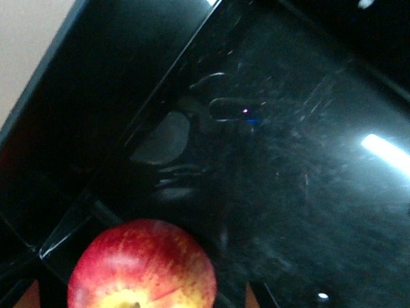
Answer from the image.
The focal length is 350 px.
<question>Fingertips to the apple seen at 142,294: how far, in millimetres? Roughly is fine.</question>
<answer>14 mm.</answer>
